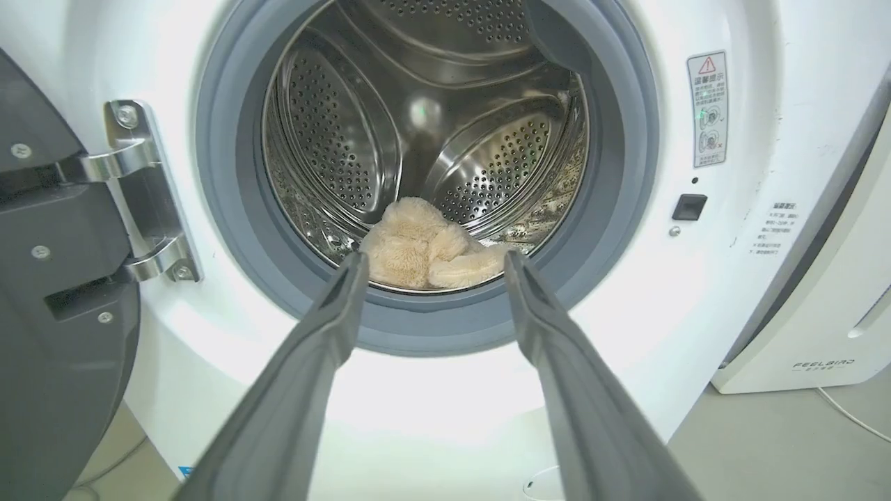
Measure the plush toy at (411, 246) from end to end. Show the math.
True span ≈ 14.8 cm
Edge pixels: (374, 226), (478, 283)
Apparent span = √((478 − 374)² + (283 − 226)²) = 119 px
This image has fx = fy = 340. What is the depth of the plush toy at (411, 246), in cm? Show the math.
Depth = focal length × true span / apparent span = 340 × 14.8 / 119 = 42.3 cm
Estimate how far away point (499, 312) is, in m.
0.340
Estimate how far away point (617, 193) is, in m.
0.266
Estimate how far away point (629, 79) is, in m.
0.219
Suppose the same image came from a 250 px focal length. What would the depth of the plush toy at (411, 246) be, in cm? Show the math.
Depth = focal length × true span / apparent span = 250 × 14.8 / 119 = 31.1 cm
